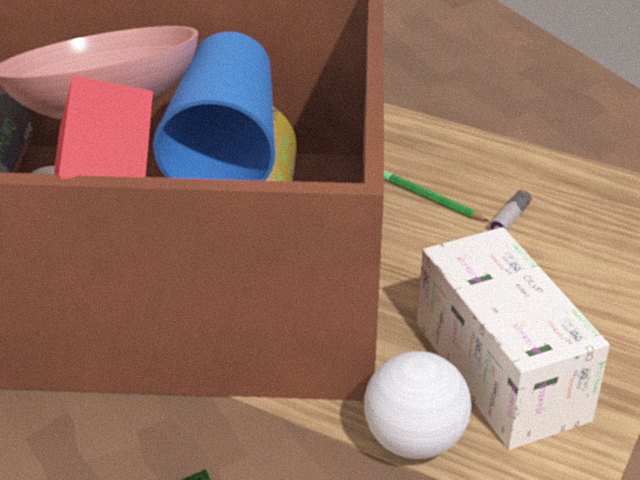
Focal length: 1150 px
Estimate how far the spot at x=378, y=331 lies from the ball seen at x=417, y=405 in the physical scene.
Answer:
Around 14.0 centimeters.
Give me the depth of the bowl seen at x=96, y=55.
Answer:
Around 89.7 centimeters.
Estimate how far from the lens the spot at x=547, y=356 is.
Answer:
Around 70.3 centimeters.
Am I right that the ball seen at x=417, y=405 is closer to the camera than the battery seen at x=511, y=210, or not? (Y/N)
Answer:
Y.
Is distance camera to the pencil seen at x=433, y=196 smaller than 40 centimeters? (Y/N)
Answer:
N.
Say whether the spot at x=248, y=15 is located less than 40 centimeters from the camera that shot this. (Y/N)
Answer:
N.
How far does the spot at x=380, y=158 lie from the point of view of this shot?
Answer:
Around 69.4 centimeters.
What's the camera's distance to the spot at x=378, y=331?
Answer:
Around 82.3 centimeters.
